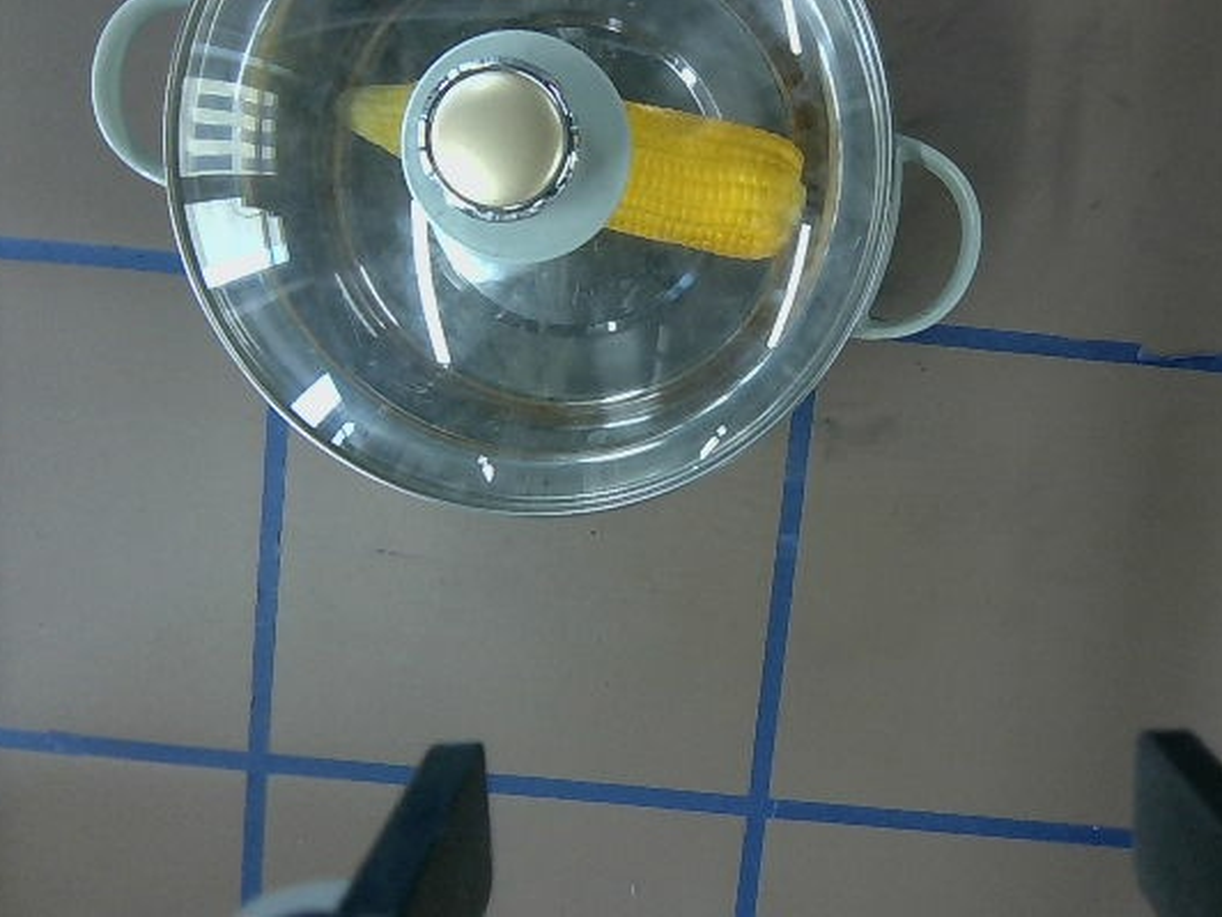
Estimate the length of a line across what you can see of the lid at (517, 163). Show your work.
Actual span ≈ 23.9 cm
Edges: (171, 163), (890, 163)
Span in the image = 890 - 171 = 719 px
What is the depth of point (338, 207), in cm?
40.6
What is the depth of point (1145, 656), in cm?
51.2
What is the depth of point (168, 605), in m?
0.51
